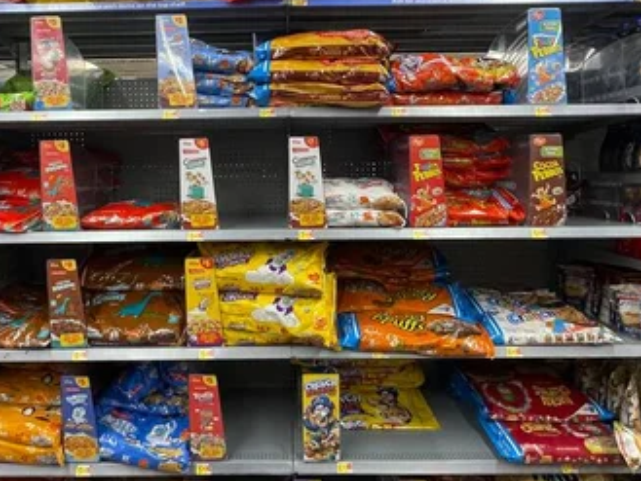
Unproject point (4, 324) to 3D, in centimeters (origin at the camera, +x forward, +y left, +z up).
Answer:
(211, 131, -34)

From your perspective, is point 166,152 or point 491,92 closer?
point 491,92

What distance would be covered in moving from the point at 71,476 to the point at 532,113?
231 centimetres

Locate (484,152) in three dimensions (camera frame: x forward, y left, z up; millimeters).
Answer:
(2260, -695, 386)

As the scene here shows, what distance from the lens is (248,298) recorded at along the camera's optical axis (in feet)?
6.79

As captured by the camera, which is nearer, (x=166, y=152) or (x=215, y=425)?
(x=215, y=425)

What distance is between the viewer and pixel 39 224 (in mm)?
2054

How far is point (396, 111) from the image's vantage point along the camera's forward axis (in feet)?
6.44

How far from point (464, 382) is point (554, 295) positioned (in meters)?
0.59

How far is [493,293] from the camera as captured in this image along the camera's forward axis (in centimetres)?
256

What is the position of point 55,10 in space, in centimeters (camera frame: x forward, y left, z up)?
(190, 105, 91)

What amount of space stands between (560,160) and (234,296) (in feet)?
4.49

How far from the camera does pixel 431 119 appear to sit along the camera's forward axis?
2.24 meters

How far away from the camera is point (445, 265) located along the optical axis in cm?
252

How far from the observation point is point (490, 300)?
244 centimetres

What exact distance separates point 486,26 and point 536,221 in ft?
3.16

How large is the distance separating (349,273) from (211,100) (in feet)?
3.22

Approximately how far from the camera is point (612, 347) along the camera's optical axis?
2.20 m

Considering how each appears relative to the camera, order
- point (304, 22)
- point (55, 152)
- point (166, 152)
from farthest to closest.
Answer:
point (166, 152) → point (304, 22) → point (55, 152)

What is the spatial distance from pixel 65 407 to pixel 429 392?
1769mm

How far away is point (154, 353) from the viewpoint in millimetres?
2057

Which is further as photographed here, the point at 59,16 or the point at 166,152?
the point at 166,152

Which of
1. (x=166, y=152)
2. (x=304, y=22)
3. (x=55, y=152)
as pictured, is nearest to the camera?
(x=55, y=152)
